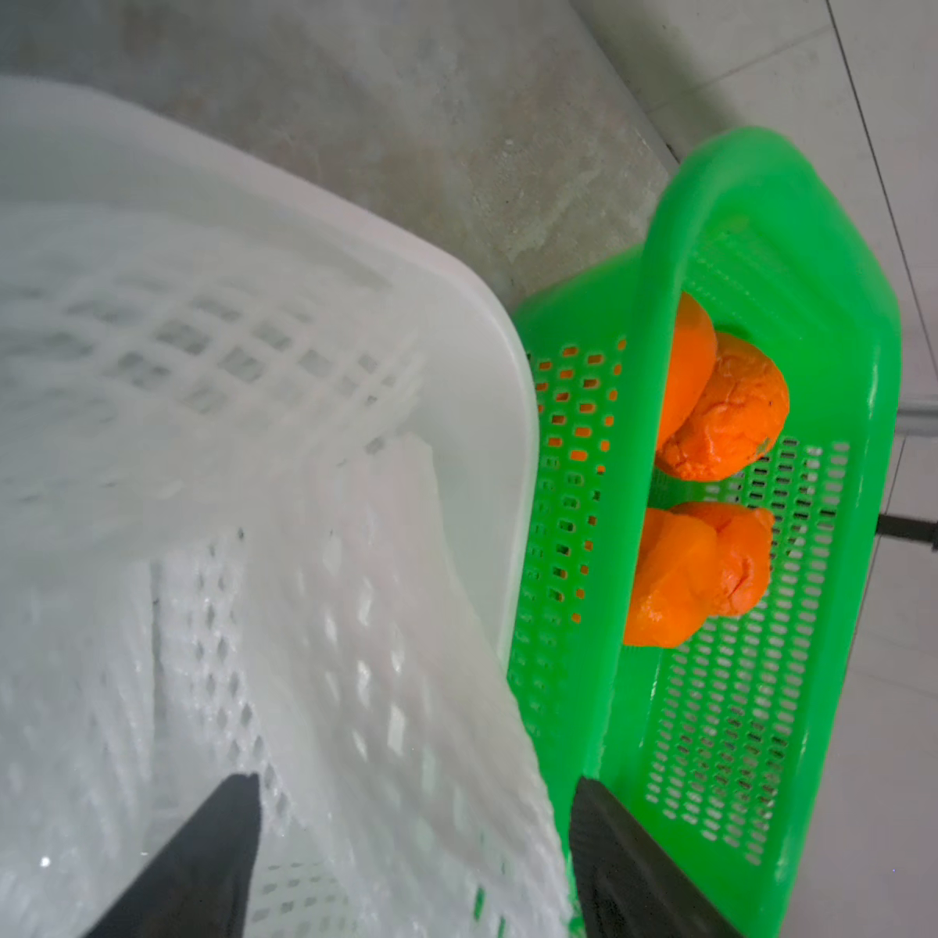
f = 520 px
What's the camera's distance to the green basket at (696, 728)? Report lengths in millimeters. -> 339
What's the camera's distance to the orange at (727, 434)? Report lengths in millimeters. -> 242
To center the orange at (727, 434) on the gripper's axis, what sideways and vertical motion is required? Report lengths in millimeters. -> 141 right, 1 up
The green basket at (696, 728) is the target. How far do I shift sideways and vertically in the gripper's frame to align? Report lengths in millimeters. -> 178 right, 193 down
